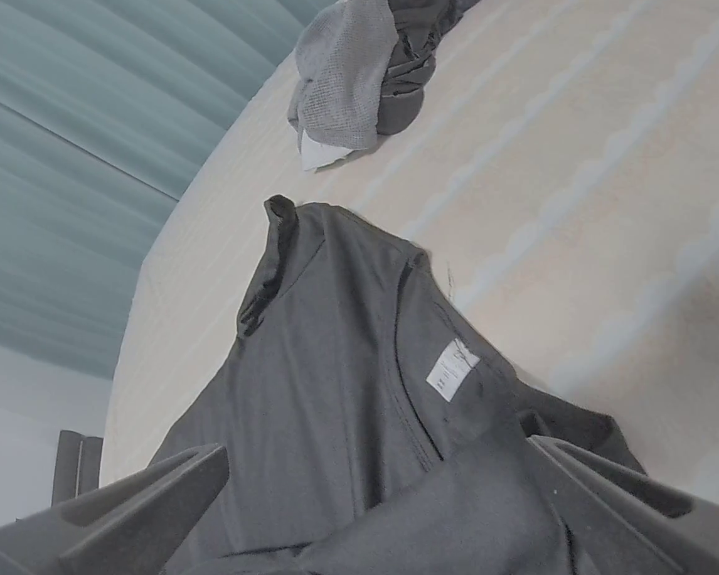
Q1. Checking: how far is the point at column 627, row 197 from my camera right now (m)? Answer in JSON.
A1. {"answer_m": 0.146}

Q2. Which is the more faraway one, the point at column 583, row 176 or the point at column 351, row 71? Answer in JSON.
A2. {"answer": "point at column 351, row 71"}

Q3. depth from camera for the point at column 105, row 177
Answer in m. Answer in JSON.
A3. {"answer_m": 1.271}

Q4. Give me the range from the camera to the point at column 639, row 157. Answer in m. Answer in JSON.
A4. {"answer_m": 0.145}

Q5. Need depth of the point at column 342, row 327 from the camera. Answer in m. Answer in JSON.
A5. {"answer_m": 0.243}

